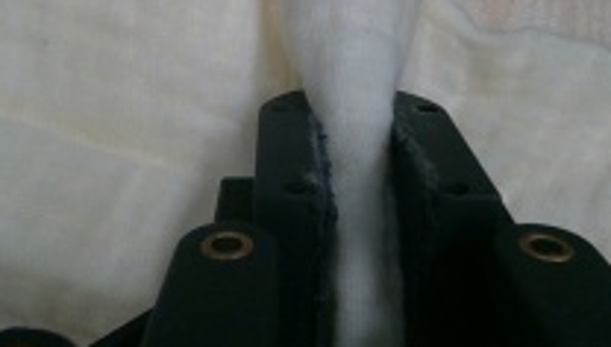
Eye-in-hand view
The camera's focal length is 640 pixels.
distance from camera to the soft white ridge @ (353, 30): 10.1 cm
the spot at pixel (189, 27) range from camera: 10.1 cm
true distance the soft white ridge @ (353, 30) to the spot at pixel (489, 66): 2.7 cm
the spot at pixel (339, 286)–the spot at pixel (189, 27) distance: 4.7 cm
depth reading for the spot at pixel (221, 119): 9.9 cm
the spot at pixel (92, 36) depth value: 9.7 cm
the spot at pixel (489, 66) depth (from camera): 11.1 cm
the spot at pixel (174, 101) observed depth: 9.8 cm
